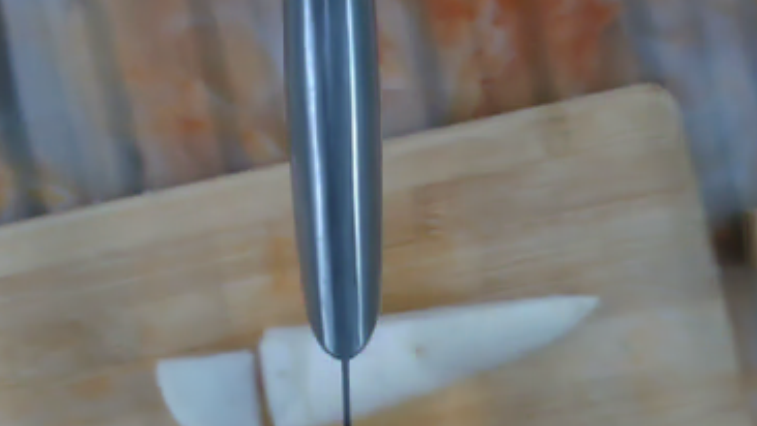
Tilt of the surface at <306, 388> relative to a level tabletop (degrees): 15
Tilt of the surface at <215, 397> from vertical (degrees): 79
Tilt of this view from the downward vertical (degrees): 2
